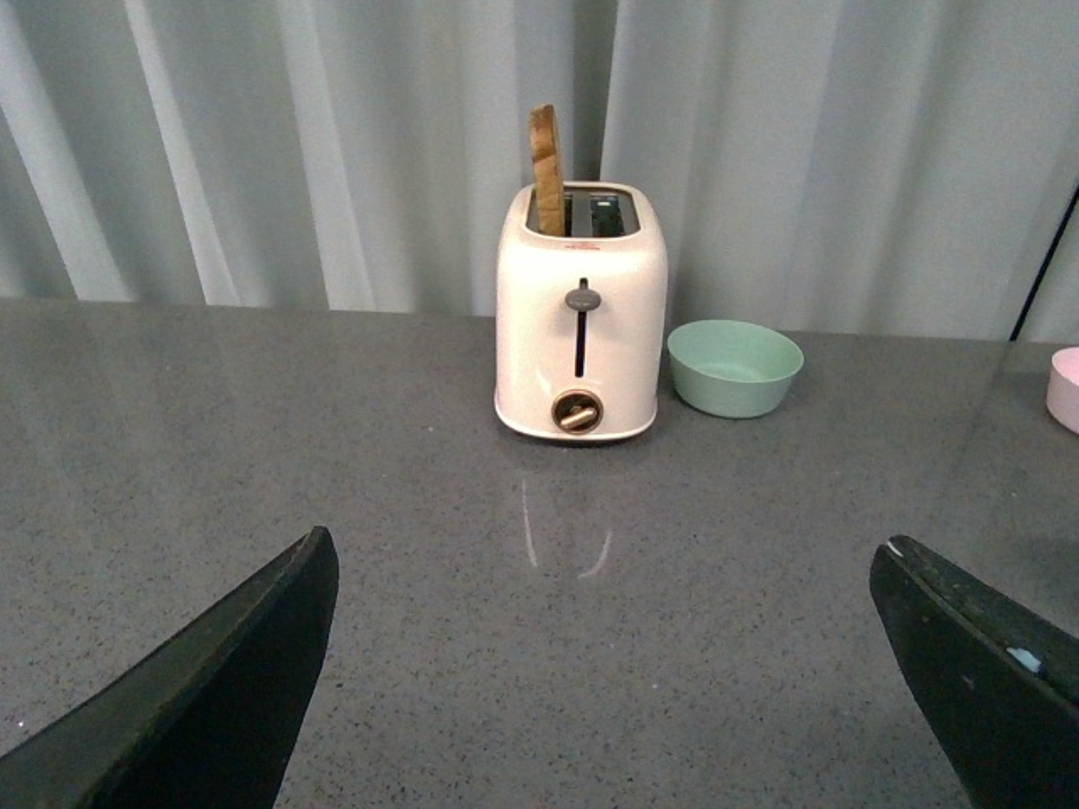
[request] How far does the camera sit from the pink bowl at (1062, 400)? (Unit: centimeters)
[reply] The pink bowl at (1062, 400) sits about 59.4 centimeters away.
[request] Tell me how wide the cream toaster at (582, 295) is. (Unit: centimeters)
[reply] Something like 12.5 centimeters.
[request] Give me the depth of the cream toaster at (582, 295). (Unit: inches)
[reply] 18.2 inches.
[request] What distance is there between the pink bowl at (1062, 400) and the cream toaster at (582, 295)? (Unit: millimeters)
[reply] Looks like 461 millimeters.
